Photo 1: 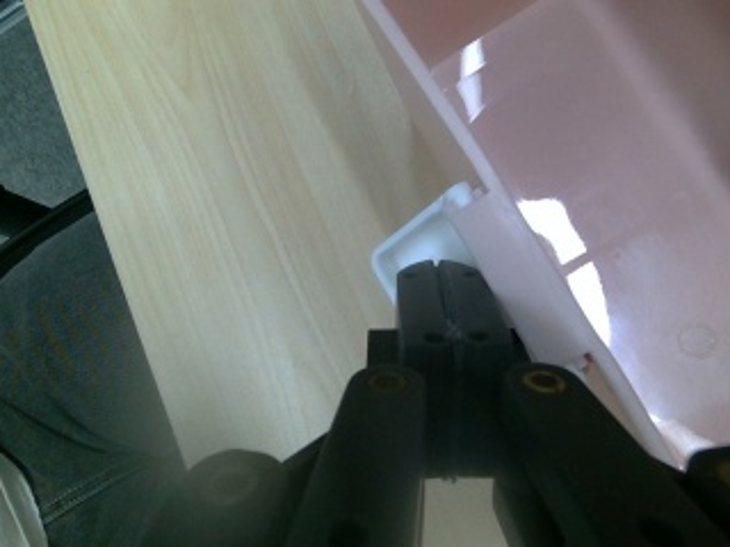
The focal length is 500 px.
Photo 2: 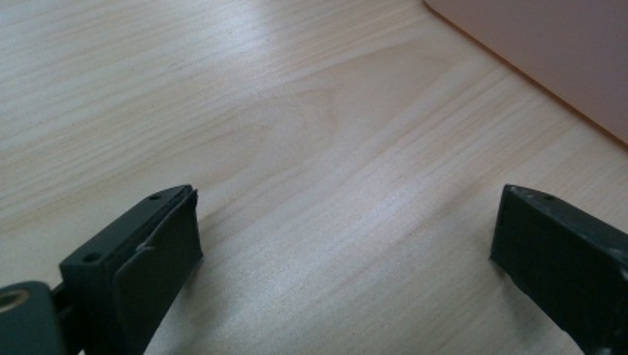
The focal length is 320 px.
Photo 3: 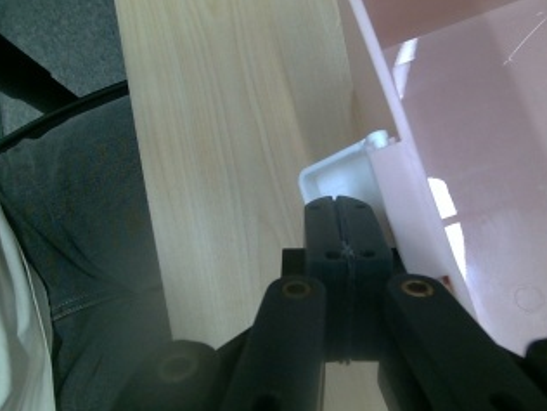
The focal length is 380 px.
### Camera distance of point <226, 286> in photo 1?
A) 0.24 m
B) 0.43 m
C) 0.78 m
A) 0.24 m

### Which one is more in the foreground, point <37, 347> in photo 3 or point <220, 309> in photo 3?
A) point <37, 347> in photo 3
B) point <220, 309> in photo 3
B) point <220, 309> in photo 3

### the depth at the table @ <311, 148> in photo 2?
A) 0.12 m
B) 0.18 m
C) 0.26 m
A) 0.12 m

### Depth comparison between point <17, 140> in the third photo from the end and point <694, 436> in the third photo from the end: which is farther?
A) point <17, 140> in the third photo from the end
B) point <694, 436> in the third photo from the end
A) point <17, 140> in the third photo from the end

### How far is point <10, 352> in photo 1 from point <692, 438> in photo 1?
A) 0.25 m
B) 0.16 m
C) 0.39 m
C) 0.39 m

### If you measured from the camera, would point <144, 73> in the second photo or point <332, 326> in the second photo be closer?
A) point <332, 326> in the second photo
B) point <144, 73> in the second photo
A) point <332, 326> in the second photo

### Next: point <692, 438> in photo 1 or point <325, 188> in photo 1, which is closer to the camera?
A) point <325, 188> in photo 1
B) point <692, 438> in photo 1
B) point <692, 438> in photo 1

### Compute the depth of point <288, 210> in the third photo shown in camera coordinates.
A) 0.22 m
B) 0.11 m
A) 0.22 m

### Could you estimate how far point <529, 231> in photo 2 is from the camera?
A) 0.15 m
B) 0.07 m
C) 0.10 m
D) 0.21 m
B) 0.07 m

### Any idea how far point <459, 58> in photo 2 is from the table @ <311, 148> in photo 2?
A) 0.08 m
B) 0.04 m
A) 0.08 m

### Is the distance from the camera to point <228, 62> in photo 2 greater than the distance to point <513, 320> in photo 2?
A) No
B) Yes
B) Yes

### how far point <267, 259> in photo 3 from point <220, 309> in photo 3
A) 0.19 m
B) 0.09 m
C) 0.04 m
C) 0.04 m

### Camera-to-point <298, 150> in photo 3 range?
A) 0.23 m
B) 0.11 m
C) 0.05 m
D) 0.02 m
A) 0.23 m

